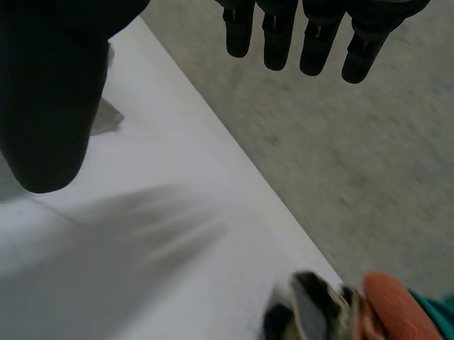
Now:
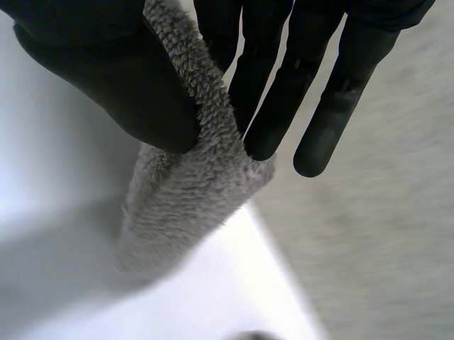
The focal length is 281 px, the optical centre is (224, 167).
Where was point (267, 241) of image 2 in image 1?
[289, 214]
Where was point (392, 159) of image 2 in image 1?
[400, 113]
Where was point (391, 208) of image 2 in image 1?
[407, 161]
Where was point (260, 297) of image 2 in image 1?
[293, 259]
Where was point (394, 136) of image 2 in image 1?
[399, 91]
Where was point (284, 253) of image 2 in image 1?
[307, 224]
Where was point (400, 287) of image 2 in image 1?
[428, 238]
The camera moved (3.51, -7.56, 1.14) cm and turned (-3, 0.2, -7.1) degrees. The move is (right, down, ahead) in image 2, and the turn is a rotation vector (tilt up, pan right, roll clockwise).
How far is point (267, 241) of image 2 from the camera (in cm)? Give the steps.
In image 1: (289, 214)
Lens distortion: small
With the camera's turn undone = (289, 214) rotated by (3, -0.2, 7.1) degrees = (282, 207)
Parallax in y = 207 - 241 = -34 px
Pixels from centre = 207 - 167 = 40 px
Depth = (focal length × move down - pixels from centre × move ahead) / parallax = (281 × (-7.56) - 40 × 1.14) / (-34) = (-2124.36 - 45.6) / (-34) = -2169.96 / (-34) = 63.8 cm
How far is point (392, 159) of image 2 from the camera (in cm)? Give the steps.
In image 1: (400, 113)
Lens distortion: small
With the camera's turn undone = (400, 113) rotated by (3, -0.2, 7.1) degrees = (407, 120)
Parallax in y = 120 - 159 = -39 px
Pixels from centre = 120 - 167 = -47 px
Depth = (focal length × move down - pixels from centre × move ahead) / parallax = (281 × (-7.56) - (-47) × 1.14) / (-39) = (-2124.36 - (-53.58)) / (-39) = -2070.78 / (-39) = 53.1 cm
